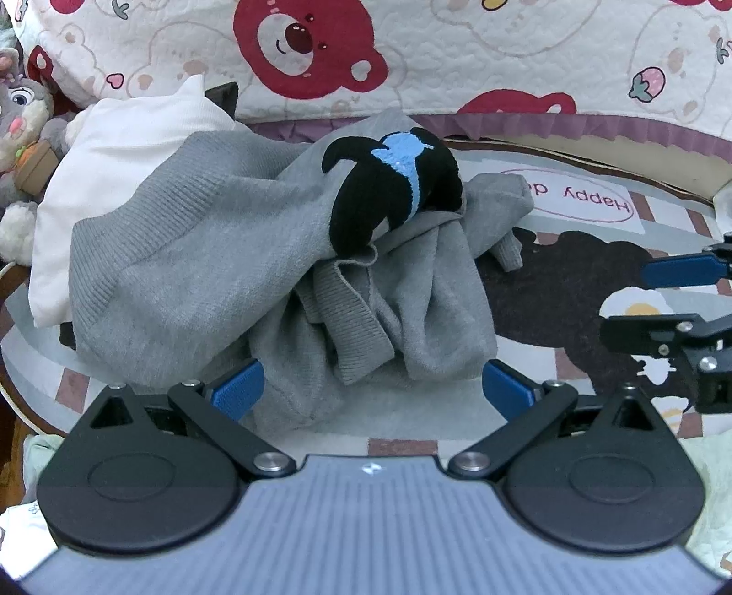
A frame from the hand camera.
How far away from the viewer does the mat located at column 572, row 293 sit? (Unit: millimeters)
375 mm.

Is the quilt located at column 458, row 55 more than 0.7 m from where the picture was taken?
No.

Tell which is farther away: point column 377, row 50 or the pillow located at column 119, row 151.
Point column 377, row 50.

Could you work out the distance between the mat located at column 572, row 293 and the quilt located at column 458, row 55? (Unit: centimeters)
34.3 cm.

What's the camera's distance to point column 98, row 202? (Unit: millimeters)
293 mm.

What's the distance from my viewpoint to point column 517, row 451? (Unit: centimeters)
6.4 cm.

